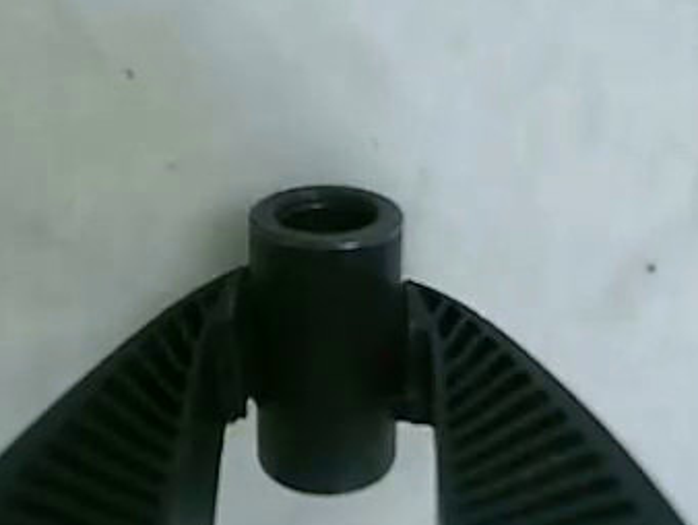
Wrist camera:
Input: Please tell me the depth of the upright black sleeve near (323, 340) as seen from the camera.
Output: about 11.5 cm
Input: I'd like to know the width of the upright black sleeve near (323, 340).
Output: about 2.2 cm
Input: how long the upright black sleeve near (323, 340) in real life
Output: about 4.0 cm
